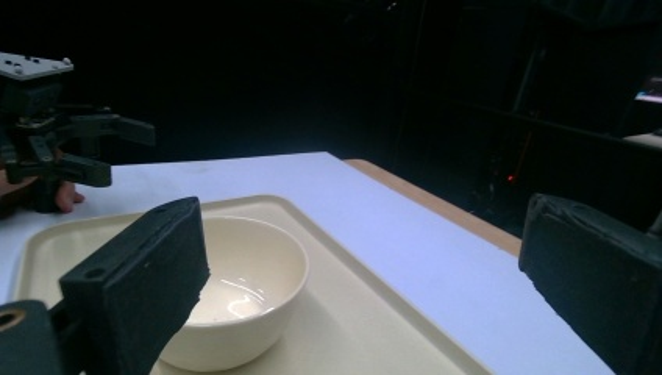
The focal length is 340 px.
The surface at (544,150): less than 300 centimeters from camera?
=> Yes
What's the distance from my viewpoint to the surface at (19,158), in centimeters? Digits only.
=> 29.1
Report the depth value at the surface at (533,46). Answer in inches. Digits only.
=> 70.4
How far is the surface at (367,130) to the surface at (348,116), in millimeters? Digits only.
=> 137
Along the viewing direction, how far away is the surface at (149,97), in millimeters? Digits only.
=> 990
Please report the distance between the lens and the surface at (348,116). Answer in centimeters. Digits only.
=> 146.7
